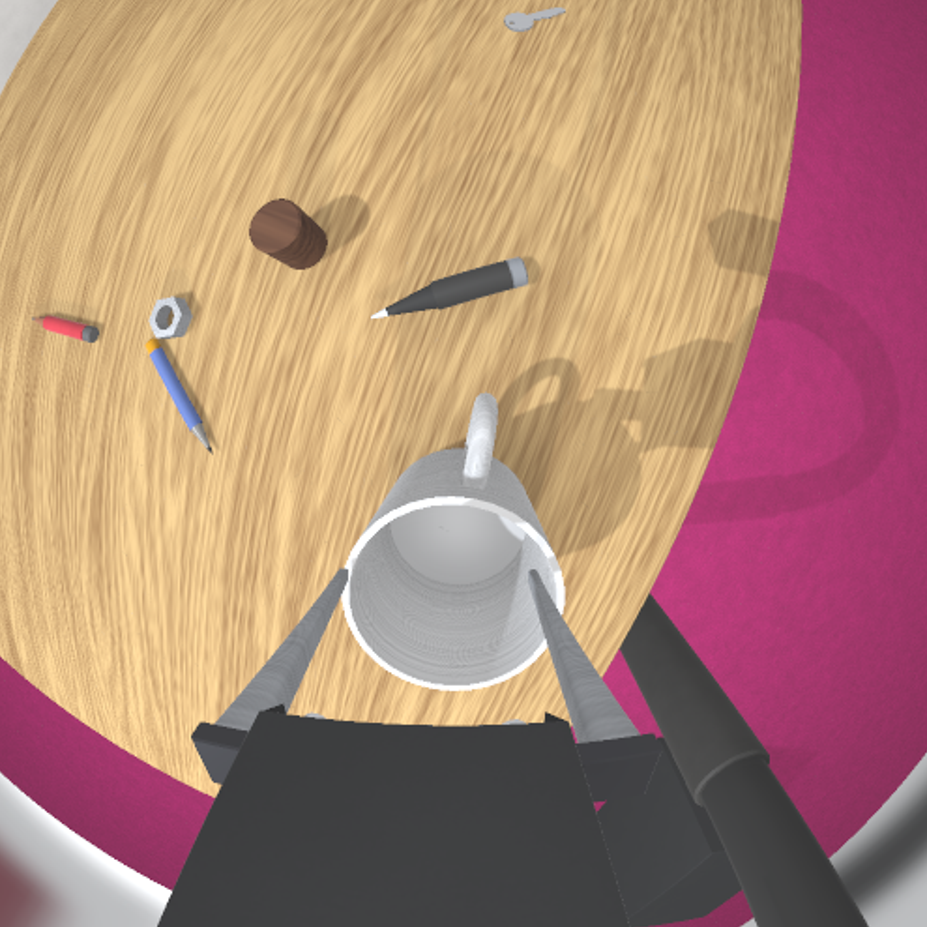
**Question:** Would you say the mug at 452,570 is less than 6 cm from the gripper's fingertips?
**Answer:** no

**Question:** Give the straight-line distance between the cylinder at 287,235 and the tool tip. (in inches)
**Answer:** roughly 7.1 in

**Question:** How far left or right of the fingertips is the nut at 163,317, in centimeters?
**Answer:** 19.1 cm left

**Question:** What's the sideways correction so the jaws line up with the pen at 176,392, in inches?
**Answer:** 7.0 in left

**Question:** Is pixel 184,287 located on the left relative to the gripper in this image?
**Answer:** yes

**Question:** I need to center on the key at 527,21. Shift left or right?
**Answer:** right

